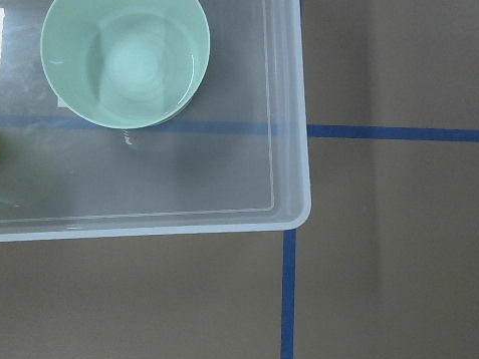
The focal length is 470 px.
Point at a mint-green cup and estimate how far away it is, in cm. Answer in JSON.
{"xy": [127, 35], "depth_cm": 37.4}
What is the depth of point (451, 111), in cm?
37.7
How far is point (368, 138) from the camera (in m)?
0.375
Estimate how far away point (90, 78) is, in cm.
36.7
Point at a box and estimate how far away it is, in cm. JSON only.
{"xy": [224, 167], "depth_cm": 37.1}
